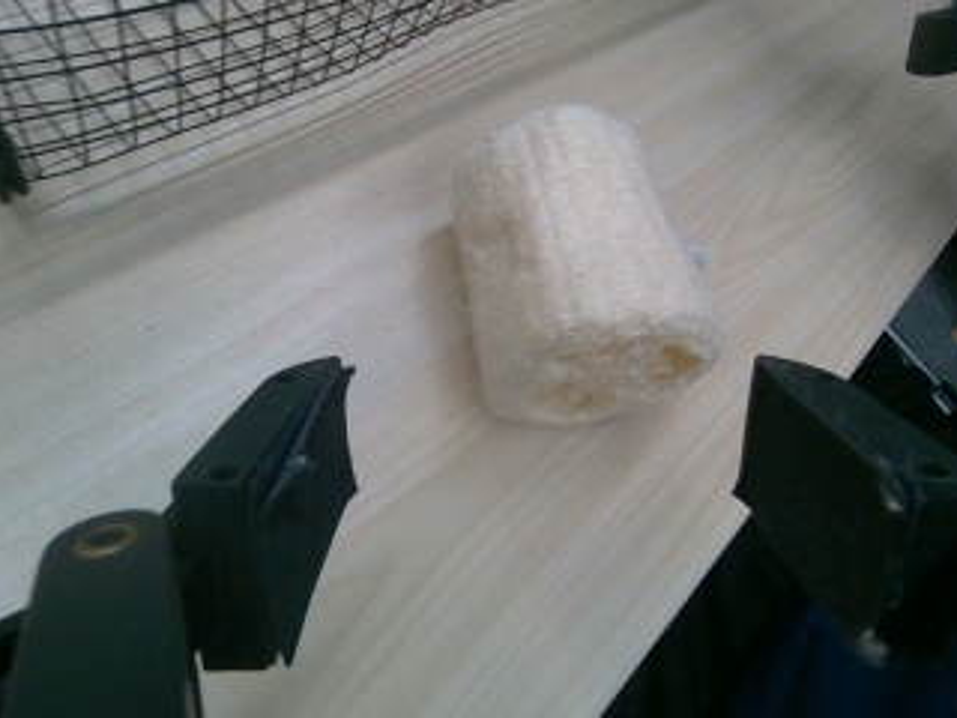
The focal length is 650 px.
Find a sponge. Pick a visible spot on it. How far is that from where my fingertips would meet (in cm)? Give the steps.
Where the fingertips would meet: pixel (540, 402), depth ≈ 11.4 cm
Sponge: pixel (596, 324), depth ≈ 15.2 cm
Forward = object depth − fingertip depth = 15.2 − 11.4 = 3.8 cm
Right of the fingertips ≈ 1.7 cm
Down from the fingertips ≈ -1.6 cm
Total distance = √(forward² + right² + down²) = √(3.8² + 1.7² + (-1.6)²) = 4.5 cm
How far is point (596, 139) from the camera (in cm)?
18.0
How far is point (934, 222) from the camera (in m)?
0.339
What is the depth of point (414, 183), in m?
0.226
